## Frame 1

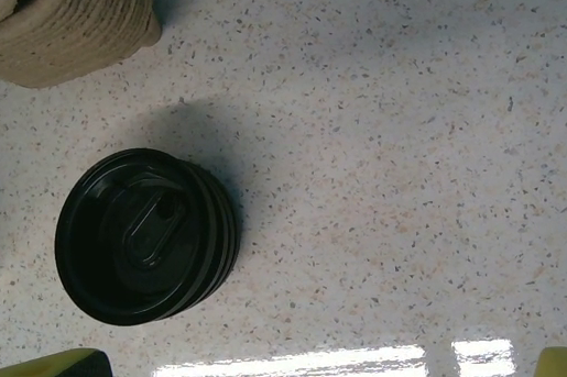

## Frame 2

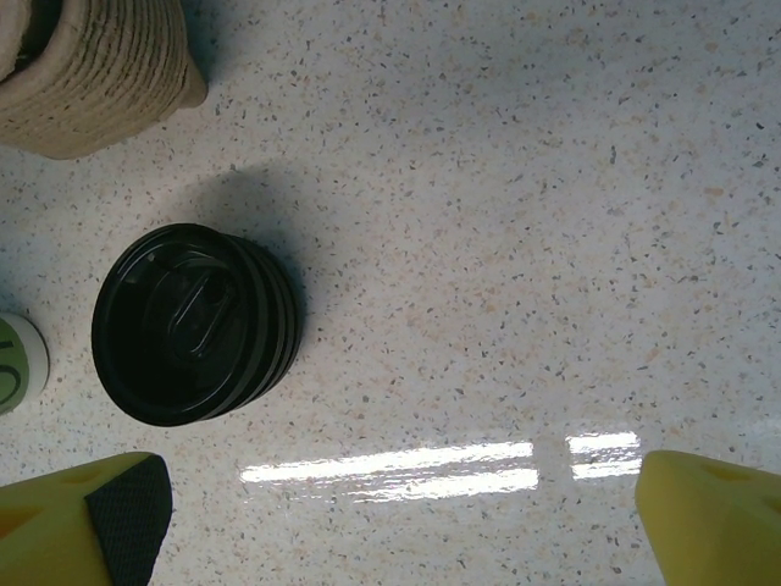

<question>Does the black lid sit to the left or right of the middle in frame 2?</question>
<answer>Left</answer>
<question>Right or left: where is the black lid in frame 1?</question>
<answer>Left</answer>
